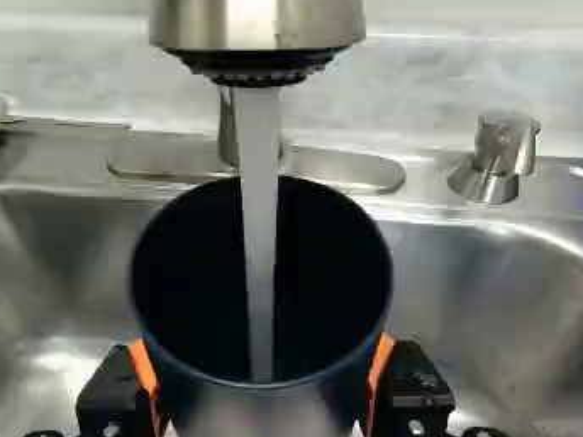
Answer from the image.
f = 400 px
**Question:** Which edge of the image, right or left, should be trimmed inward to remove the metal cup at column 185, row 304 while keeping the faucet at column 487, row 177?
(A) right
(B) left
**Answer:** B

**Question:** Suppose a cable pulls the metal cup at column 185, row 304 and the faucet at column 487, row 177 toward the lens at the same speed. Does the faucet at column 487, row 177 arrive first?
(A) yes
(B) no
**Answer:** B

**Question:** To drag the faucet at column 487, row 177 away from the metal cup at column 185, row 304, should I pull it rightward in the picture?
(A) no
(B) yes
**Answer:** B

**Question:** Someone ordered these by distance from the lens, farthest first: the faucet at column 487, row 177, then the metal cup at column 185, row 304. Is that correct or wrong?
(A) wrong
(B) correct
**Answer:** B

